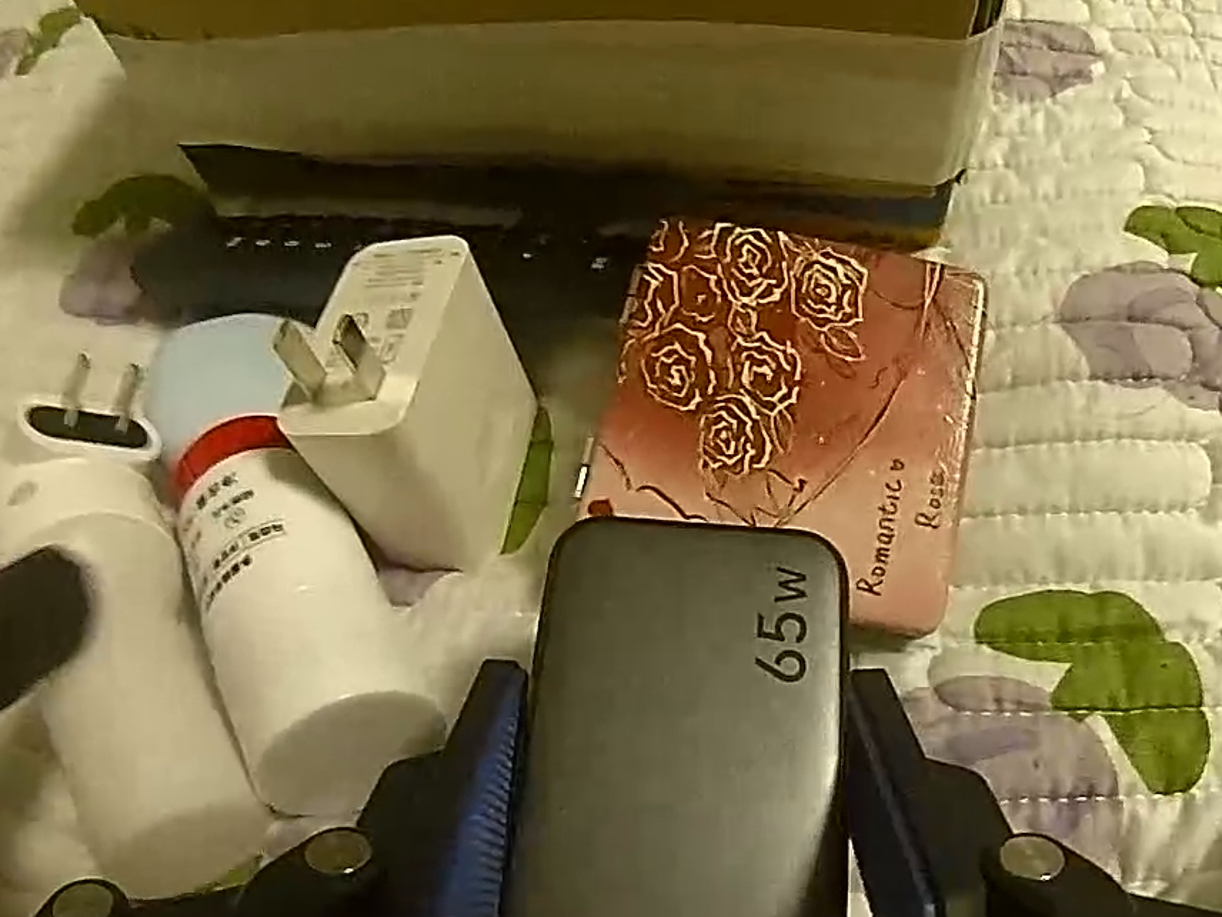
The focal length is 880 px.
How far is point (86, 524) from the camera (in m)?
0.134
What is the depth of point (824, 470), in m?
0.151
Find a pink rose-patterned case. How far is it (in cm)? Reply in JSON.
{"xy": [801, 413], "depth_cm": 15.4}
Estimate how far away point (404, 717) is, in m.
0.134
